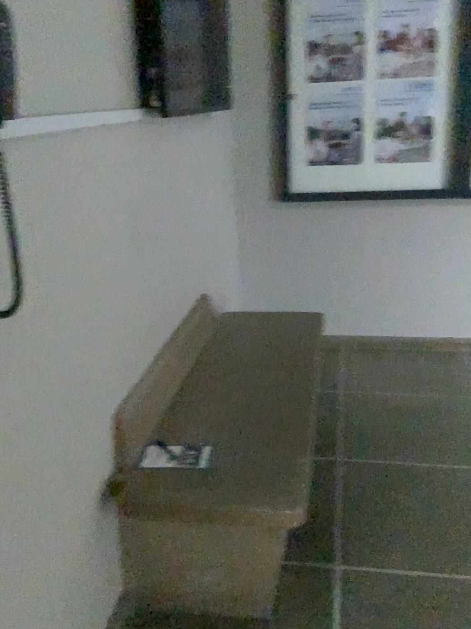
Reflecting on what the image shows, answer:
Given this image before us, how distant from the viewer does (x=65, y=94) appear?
1.67 m

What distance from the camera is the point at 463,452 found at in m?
2.97

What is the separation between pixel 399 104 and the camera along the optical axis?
3793mm

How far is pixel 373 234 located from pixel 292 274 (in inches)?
20.1

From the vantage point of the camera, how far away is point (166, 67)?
234 centimetres

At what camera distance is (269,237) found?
4112mm

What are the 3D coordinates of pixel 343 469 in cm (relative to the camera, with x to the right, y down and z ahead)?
(43, 61, 285)

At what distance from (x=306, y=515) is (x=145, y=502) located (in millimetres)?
845

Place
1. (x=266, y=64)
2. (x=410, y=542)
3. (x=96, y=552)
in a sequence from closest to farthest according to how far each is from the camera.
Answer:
(x=96, y=552)
(x=410, y=542)
(x=266, y=64)

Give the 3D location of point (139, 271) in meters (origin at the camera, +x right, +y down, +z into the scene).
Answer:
(-0.31, -0.14, 2.28)

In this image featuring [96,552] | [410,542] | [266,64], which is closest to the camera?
[96,552]

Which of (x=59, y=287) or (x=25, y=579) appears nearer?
(x=25, y=579)

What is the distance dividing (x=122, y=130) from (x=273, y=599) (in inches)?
57.3

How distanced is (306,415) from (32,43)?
140 centimetres

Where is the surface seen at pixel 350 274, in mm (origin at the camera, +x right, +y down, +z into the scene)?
(661, -229, 4118)

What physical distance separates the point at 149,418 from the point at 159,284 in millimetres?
507

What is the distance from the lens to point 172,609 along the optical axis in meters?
2.09

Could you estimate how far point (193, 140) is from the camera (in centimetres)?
307

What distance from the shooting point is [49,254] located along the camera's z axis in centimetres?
159

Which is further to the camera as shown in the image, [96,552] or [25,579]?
[96,552]

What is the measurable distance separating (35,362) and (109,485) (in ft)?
2.01

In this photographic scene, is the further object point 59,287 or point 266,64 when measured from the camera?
point 266,64

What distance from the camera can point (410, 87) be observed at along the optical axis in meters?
3.76
